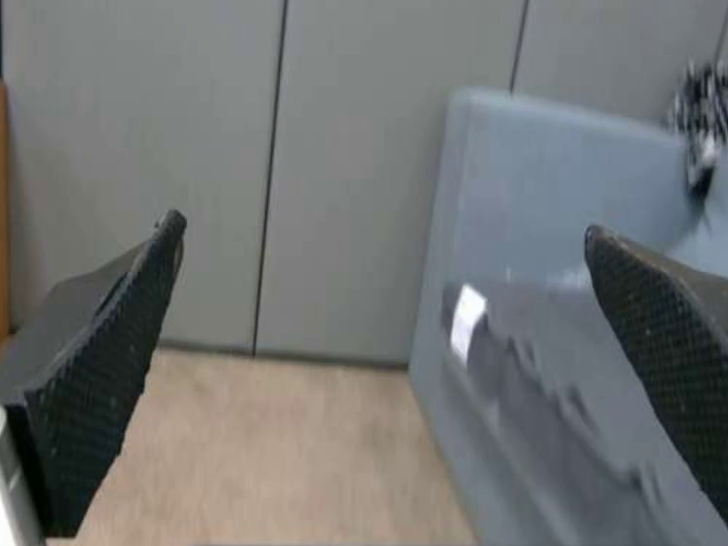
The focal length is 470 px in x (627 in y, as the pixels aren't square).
Say the depth of the spot at pixel <444, 104>. 112.8 cm
Estimate depth: the spot at pixel <590, 90>. 120.6 cm
the depth at the spot at pixel <552, 272>? 105.7 cm
